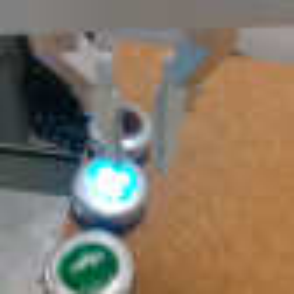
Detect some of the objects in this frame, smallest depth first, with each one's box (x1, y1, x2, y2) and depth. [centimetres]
- round silver tin: [46, 231, 133, 294]; 26.8 cm
- round silver tin: [74, 158, 147, 231]; 31.2 cm
- round silver tin: [88, 105, 154, 161]; 36.2 cm

